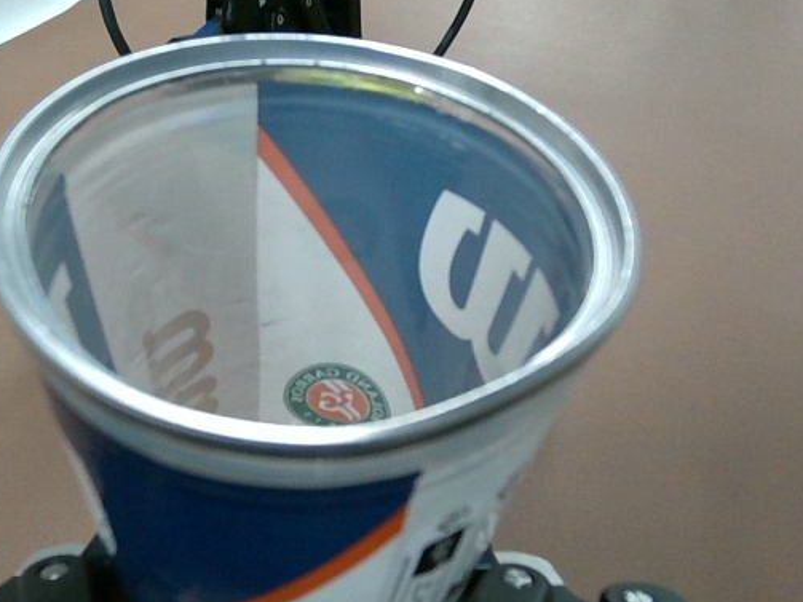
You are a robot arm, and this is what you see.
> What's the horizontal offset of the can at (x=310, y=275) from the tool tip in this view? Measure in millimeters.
right 3 mm
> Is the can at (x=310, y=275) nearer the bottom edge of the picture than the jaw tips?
no
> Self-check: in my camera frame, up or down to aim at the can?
up
